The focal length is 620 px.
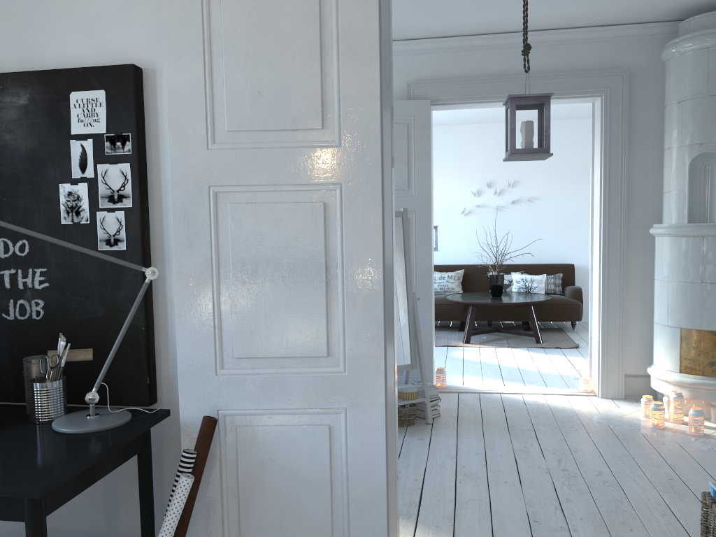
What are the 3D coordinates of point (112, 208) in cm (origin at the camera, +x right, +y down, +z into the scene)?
(-84, -25, 212)

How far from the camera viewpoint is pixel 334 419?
2010 mm

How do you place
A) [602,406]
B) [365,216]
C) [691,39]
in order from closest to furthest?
[365,216]
[691,39]
[602,406]

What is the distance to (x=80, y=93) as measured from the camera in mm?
2106

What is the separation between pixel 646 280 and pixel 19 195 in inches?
169

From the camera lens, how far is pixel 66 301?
217 centimetres

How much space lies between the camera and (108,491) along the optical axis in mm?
2274

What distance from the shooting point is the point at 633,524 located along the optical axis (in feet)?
9.12

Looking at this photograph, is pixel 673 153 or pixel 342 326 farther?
pixel 673 153

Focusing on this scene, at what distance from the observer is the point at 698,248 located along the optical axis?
13.6 feet

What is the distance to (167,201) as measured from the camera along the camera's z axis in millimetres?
2143

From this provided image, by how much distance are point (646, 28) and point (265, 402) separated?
4.15 meters

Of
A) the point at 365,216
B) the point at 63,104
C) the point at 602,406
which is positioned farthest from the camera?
the point at 602,406

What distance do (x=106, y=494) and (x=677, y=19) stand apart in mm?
4736

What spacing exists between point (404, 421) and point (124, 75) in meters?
2.93

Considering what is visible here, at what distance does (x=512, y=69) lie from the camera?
15.8 feet

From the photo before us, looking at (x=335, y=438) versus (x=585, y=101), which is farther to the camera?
(x=585, y=101)

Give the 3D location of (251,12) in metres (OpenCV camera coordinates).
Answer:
(-0.33, -0.82, 1.90)

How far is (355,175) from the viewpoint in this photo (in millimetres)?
1939

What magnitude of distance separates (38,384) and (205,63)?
1.13m

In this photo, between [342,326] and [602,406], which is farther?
[602,406]

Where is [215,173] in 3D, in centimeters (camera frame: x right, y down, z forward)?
(-45, -33, 194)

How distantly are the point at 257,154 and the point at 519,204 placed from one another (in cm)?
729
